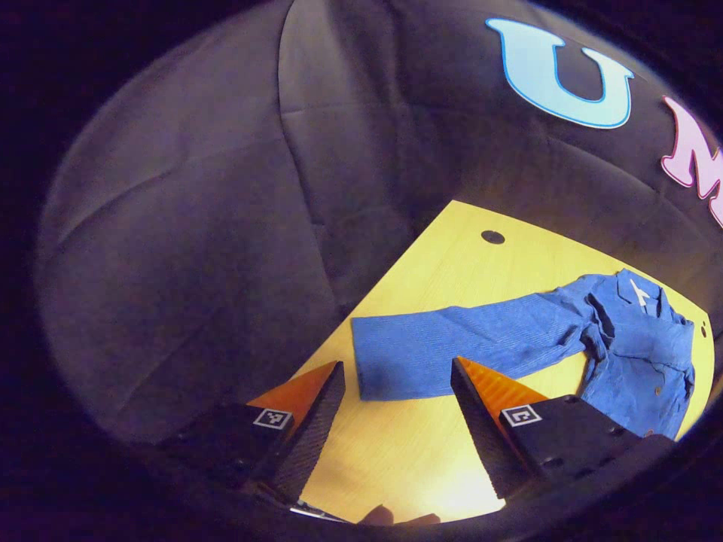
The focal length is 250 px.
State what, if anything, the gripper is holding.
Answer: The gripper's jaws are open and don't appear to be holding anything.
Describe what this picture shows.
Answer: A two-jawed gripper with orange parts is over a yellow wooden table where a blue long-sleeved garment lies, with dark fabric behind it bearing a blue letter U and a pink letter M.
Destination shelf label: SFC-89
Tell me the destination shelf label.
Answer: The destination shelf label is SFC-89.
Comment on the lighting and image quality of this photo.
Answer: The photo is somewhat grainy, with dark edges around a wide-angle view and a bright glare near the bottom.
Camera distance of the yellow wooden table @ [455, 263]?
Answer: roughly 39.0 centimetres
